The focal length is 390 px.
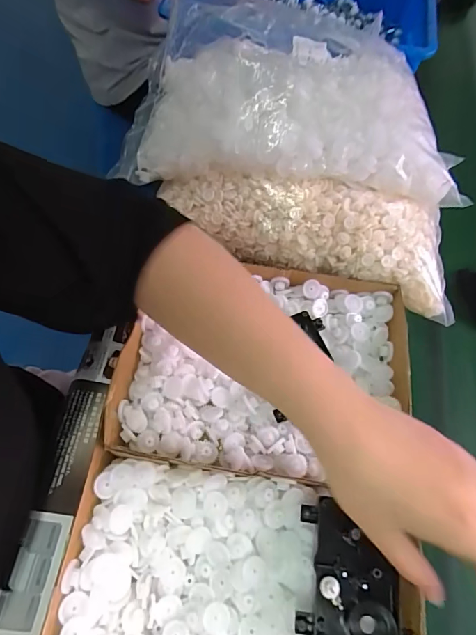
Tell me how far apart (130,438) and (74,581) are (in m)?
0.110

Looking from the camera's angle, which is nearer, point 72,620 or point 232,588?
point 72,620

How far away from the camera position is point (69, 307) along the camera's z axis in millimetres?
344

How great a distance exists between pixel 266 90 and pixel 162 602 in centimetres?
45.2

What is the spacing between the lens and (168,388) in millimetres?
366

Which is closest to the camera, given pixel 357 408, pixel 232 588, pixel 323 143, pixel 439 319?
pixel 357 408

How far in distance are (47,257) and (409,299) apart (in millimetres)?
347

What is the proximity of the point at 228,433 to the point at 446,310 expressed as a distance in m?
0.257

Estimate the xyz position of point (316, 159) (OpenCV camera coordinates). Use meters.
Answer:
(0.077, -0.155, 0.382)

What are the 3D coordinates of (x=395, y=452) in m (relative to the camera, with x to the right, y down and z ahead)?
(0.090, 0.077, 0.224)

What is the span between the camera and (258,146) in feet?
1.213

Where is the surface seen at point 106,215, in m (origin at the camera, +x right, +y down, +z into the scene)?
(-0.092, -0.071, 0.269)

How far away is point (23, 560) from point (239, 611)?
18.2cm

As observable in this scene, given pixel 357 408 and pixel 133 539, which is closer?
pixel 357 408

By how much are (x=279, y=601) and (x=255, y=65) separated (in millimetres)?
469

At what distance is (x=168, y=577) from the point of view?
0.310 meters

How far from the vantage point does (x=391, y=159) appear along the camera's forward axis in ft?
1.244

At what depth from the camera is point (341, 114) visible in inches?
14.78

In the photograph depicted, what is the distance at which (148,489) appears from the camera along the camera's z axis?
326 millimetres

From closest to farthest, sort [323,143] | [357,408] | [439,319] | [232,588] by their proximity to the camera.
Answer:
[357,408] < [232,588] < [323,143] < [439,319]

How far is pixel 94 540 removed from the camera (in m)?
0.304

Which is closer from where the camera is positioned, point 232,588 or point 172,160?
point 232,588

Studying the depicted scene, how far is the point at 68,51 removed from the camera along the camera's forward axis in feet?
2.686
